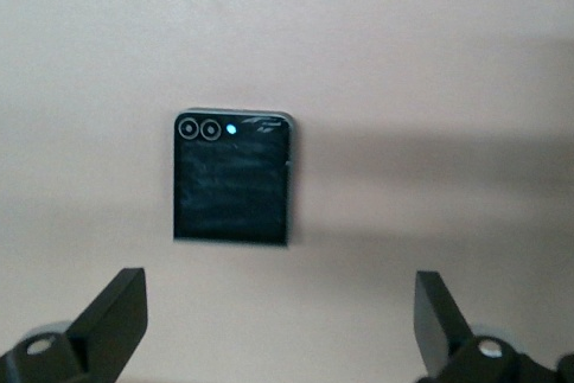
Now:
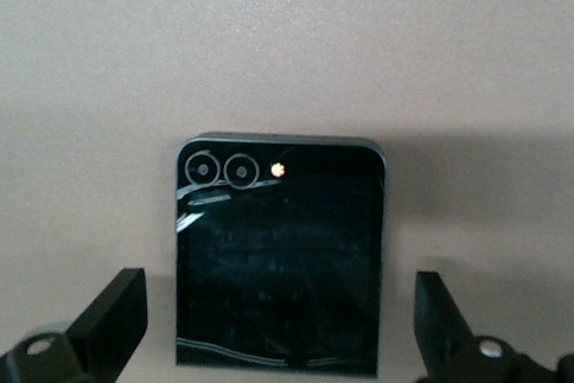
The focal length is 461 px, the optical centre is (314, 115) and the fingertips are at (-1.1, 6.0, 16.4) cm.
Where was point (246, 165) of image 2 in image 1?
[213, 126]
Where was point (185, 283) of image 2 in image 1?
[179, 194]
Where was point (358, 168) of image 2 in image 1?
[276, 128]
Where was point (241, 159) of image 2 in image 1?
[210, 123]
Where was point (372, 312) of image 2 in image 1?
[284, 210]
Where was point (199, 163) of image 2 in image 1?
[187, 125]
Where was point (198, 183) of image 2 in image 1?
[186, 136]
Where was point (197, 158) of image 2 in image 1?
[185, 122]
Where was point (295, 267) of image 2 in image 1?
[240, 184]
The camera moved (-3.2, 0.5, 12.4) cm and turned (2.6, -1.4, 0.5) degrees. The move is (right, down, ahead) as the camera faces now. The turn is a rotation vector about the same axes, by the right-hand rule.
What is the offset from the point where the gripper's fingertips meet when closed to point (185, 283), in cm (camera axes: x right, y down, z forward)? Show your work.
Same point in image 1: (179, 194)
Lens distortion: small
With the camera's turn undone = (179, 194) rotated by (-2.6, 1.4, -0.5) degrees = (191, 216)
Shift in y = 216 - 283 = -67 px
Pixels from centre = 216 - 115 = 101 px
Depth = (focal length * move down - pixels from centre * move ahead) / shift = (461 * 0.5 - 101 * 12.4) / (-67) = (230.5 - 1252.4) / (-67) = -1021.9 / (-67) = 15.3 cm
Right of the camera = (x - centre x) * depth / focal length = (185 - 314) * 15.3 / 461 = -4.3 cm
Down from the camera = (y - centre y) * depth / focal length = (283 - 115) * 15.3 / 461 = 5.6 cm
From the fingertips = (right, down, depth) - fingertips = (-4.3, 5.6, 15.3) - (-1.1, 6.0, 16.4) = (-3.2, -0.4, -1.1) cm
Between the fingers? maybe
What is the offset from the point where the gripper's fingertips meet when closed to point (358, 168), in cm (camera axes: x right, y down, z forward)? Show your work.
Same point in image 1: (276, 128)
Lens distortion: small
With the camera's turn undone = (276, 128) rotated by (-2.6, 1.4, -0.5) degrees = (287, 149)
Shift in x = 287 - 358 = -71 px
Pixels from centre = 287 - 314 = -27 px
Depth = (focal length * move right - pixels from centre * move ahead) / shift = (461 * (-3.2) - (-27) * 12.4) / (-71) = (-1475.2 - (-334.8)) / (-71) = -1140.4 / (-71) = 16.1 cm
Right of the camera = (x - centre x) * depth / focal length = (358 - 314) * 16.1 / 461 = 1.5 cm
Down from the camera = (y - centre y) * depth / focal length = (168 - 115) * 16.1 / 461 = 1.9 cm
From the fingertips = (right, down, depth) - fingertips = (1.5, 1.9, 16.1) - (-1.1, 6.0, 16.4) = (2.6, -4.1, -0.3) cm
Between the fingers? no
